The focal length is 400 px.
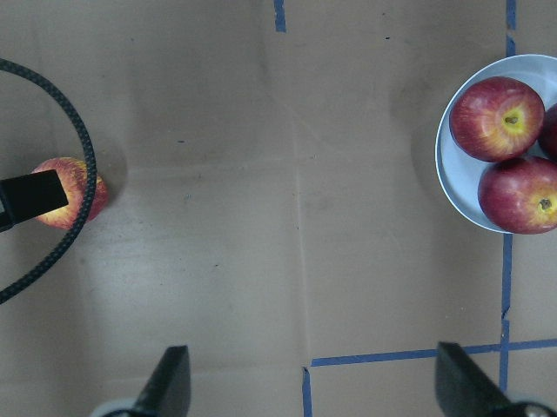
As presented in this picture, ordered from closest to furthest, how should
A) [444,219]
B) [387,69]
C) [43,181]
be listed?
1. [43,181]
2. [387,69]
3. [444,219]

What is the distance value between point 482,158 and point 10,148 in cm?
48.3

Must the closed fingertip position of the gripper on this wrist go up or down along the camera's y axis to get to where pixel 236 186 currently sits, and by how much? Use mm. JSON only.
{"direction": "up", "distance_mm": 81}

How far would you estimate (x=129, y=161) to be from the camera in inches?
16.94

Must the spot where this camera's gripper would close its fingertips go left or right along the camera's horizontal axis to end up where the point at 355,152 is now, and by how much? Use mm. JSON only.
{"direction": "right", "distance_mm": 66}

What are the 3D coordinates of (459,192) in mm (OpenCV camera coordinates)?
(187, -14, 427)

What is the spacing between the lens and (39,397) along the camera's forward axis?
48.0 cm

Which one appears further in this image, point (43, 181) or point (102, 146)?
point (102, 146)

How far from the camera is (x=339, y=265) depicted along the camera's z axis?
452mm

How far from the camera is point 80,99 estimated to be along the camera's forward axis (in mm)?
419

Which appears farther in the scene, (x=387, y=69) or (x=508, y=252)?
(x=508, y=252)

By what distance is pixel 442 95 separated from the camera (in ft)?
1.39

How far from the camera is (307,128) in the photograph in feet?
1.40

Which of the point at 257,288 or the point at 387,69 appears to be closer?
the point at 387,69

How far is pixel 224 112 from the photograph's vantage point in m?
0.42

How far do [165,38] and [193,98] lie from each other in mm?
65

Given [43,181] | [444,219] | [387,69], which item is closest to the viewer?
[43,181]

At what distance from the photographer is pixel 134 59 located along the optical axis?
41.3cm

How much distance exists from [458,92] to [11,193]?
1.227ft

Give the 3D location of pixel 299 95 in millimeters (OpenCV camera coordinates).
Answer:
(17, -115, 421)

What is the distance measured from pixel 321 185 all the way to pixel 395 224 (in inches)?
3.68

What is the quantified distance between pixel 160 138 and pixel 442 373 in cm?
36.6

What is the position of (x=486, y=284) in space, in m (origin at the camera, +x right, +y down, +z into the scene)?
(0.231, 0.090, 0.458)

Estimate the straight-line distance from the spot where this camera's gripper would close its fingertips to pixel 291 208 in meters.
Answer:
0.29

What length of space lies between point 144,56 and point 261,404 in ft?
1.36

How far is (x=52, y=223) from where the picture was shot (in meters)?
0.38

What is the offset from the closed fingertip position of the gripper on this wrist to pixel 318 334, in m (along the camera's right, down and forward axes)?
(0.029, 0.089, 0.306)
